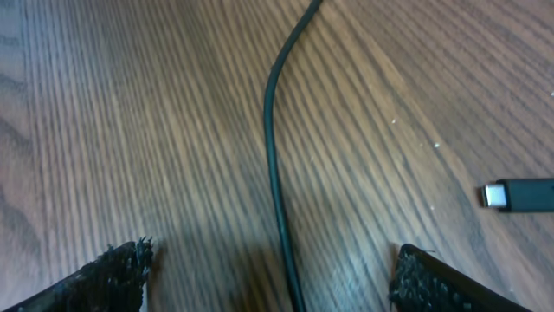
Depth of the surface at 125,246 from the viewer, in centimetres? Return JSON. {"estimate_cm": 8.5}
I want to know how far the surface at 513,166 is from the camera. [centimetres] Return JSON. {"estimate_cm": 11.1}
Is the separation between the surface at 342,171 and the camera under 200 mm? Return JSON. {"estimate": true}
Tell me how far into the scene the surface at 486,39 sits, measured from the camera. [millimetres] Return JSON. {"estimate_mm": 135}
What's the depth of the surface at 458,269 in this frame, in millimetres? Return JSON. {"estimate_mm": 99}
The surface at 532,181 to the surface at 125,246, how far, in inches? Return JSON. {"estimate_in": 5.7}
